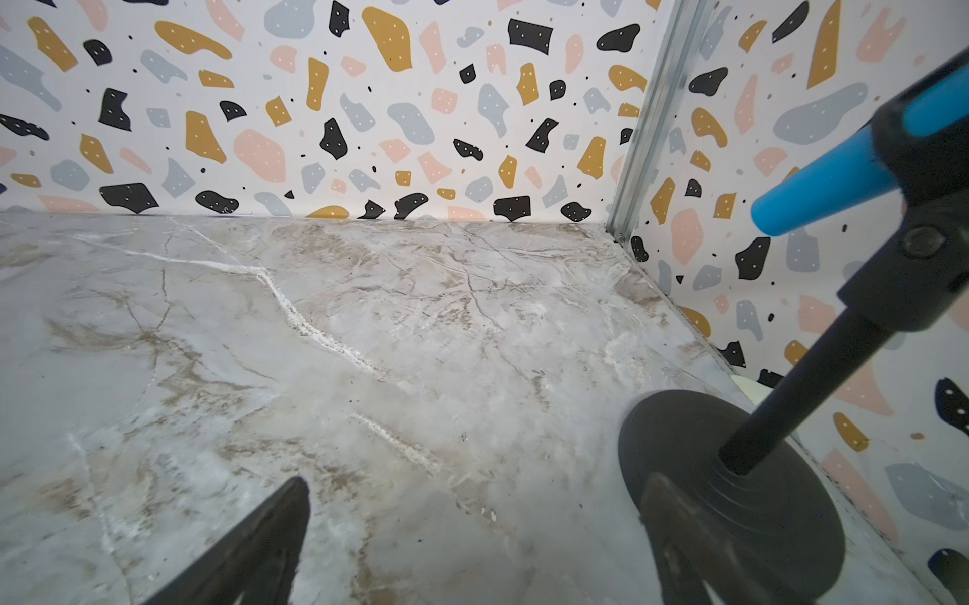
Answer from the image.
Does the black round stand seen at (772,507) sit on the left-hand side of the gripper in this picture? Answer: No
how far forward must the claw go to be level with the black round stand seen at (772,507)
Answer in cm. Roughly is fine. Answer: The axial distance from the jaws to the black round stand seen at (772,507) is 6 cm.
